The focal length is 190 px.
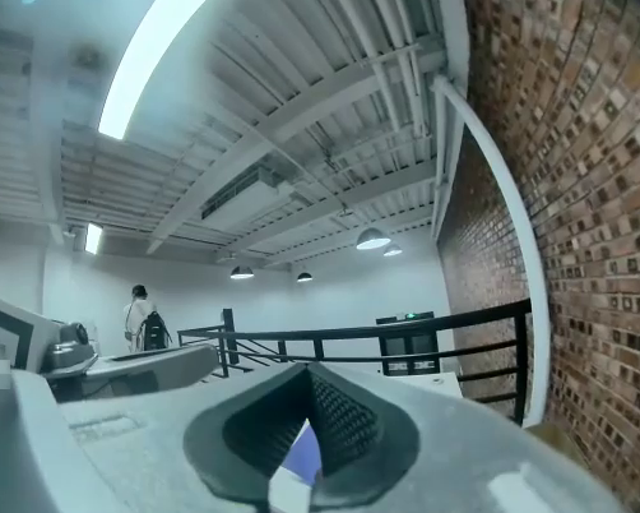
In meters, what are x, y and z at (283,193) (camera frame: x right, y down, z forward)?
(-0.476, -0.845, 2.498)

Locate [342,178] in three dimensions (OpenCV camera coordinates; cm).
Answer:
(35.8, -123.9, 296.2)

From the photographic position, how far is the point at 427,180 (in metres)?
2.723

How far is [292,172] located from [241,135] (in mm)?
807

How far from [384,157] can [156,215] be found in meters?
3.843

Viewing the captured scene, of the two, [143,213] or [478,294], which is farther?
[143,213]

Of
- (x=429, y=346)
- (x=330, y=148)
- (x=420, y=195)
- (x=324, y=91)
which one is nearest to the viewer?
(x=324, y=91)

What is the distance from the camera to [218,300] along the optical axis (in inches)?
189.87

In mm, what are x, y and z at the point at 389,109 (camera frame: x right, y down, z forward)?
(586, -1223, 1370)

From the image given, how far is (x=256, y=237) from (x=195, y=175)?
7.113 ft

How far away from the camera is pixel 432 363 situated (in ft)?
18.403

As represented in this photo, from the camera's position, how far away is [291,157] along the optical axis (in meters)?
1.805

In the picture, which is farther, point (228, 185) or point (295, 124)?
point (228, 185)

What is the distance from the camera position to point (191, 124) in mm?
1489

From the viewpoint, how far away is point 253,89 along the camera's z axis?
136.7cm

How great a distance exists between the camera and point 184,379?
0.113 metres

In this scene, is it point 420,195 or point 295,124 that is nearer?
point 295,124

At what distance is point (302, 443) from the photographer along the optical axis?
0.468m

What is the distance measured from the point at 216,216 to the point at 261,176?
1081mm

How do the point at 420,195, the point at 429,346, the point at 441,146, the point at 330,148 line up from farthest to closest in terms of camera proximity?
the point at 429,346 → the point at 420,195 → the point at 330,148 → the point at 441,146

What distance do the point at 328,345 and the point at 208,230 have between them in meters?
5.357

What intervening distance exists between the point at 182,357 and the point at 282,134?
1.908 m

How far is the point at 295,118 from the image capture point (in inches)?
57.53
